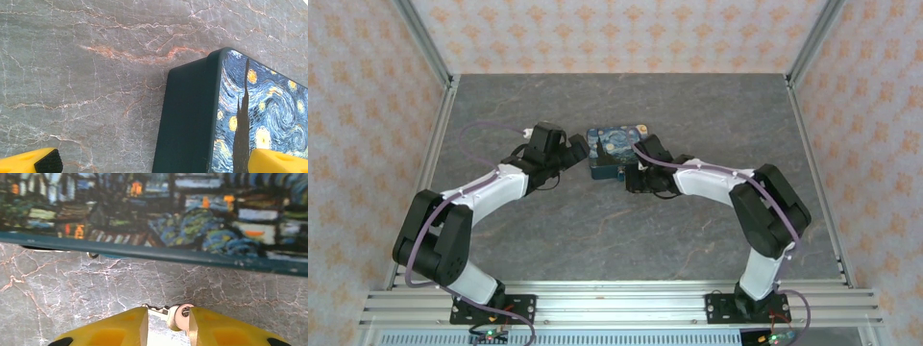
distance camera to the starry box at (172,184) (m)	0.041
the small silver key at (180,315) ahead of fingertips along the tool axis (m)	0.018
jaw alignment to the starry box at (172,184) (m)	0.000 to the right and 0.065 up
